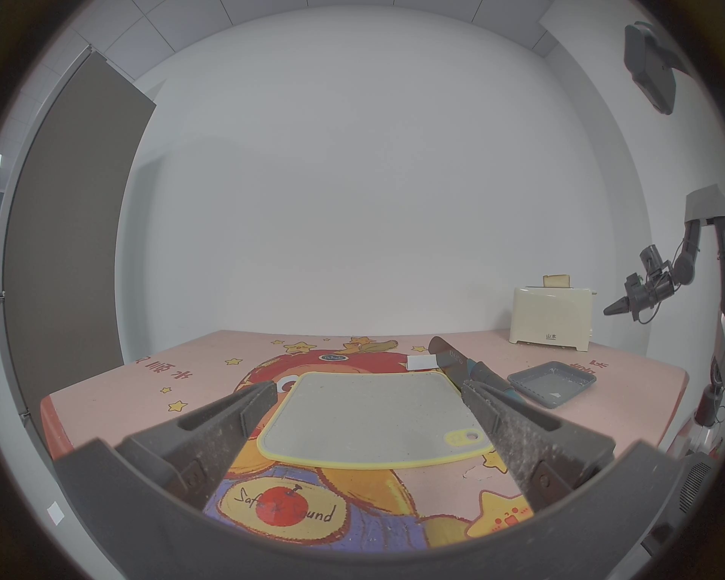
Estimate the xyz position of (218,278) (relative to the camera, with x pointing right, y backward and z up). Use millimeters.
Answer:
(-497, -587, 38)

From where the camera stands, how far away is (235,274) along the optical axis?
58.9cm

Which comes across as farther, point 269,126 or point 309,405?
point 269,126

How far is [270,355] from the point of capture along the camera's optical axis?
420mm

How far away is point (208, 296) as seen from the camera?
1.929ft

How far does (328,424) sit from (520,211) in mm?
899

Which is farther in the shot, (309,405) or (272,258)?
(272,258)

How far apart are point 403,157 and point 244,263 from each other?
64.2 cm

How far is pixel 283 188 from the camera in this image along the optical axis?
58.0cm

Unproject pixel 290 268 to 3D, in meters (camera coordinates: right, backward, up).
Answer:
(-0.223, -0.593, 0.068)

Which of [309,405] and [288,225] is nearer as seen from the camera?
[309,405]

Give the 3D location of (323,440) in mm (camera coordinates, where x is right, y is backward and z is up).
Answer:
(-41, -178, -161)

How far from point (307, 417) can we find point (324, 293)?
415 millimetres

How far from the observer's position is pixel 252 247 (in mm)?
587

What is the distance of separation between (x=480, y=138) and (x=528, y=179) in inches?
10.33

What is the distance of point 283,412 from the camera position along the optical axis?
0.220 meters

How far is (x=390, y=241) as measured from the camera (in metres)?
0.600

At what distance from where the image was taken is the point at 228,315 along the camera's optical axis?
1.946 ft

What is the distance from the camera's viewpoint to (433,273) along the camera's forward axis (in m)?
0.607

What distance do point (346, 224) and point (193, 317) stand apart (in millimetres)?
654

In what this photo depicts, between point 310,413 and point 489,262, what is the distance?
2.248 ft
